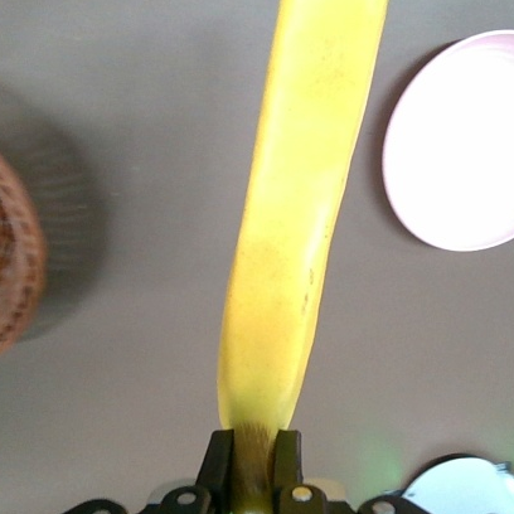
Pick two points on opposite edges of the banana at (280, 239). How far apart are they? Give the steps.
Real size ≈ 2.8 cm
Edge pixels: (240, 231), (328, 249)
Apparent size = sqrt((328 - 240)^2 + (249 - 231)^2) = 90 px
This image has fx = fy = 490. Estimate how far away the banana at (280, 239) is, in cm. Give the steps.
Distance = focal length * real size / apparent size = 490 * 2.8 / 90 = 15.2 cm
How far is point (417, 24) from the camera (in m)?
0.407
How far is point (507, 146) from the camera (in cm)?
45.8
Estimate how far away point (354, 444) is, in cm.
60.2
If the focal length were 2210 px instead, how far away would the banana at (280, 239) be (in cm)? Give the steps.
Distance = focal length * real size / apparent size = 2210 * 2.8 / 90 = 68.8 cm
